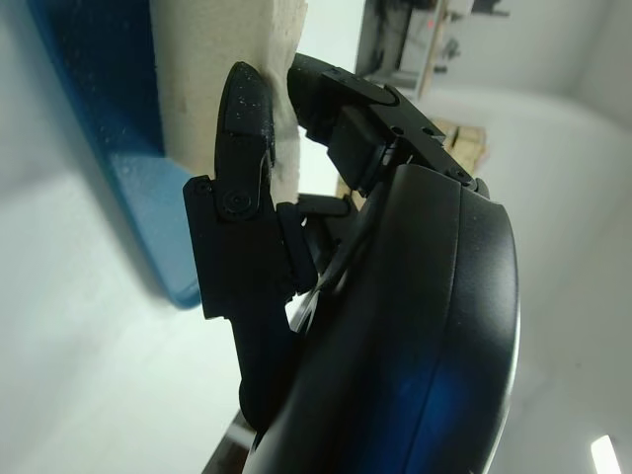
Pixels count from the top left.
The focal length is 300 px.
(1) How far from the camera would you say the tray at (109, 118) is, in millimetres? Return JSON.
Solution: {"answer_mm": 149}
(2) In the actual world, point (119, 405) is how far from the tray at (109, 118), in millimetres? Return JSON.
Solution: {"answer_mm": 207}
(3) Which of point (119, 405) or point (451, 247) is the shorter distance from the camera? Return JSON.
Solution: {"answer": "point (451, 247)"}
(4) Is point (136, 342) farther from the camera than point (472, 39), or is it the other way around? Return JSON.
Solution: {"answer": "point (472, 39)"}
(5) quick q: point (554, 44) under 1800 mm from the cam? Return JSON.
Solution: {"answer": false}
(6) What depth does the camera see point (50, 454) at, in millimetres? Return JSON.
Solution: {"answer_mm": 174}
(7) What's the camera's distance to point (23, 42), in millimetres? Return JSON.
Solution: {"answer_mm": 112}
